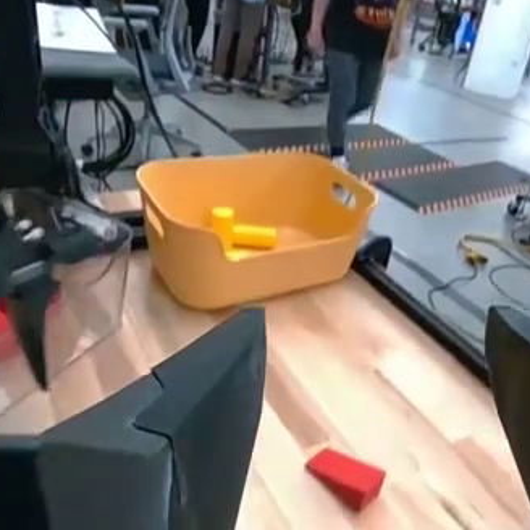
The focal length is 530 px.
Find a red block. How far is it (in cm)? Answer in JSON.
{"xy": [354, 480], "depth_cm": 41.9}
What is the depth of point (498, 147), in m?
4.915
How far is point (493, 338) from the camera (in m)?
0.101
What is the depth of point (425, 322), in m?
0.651
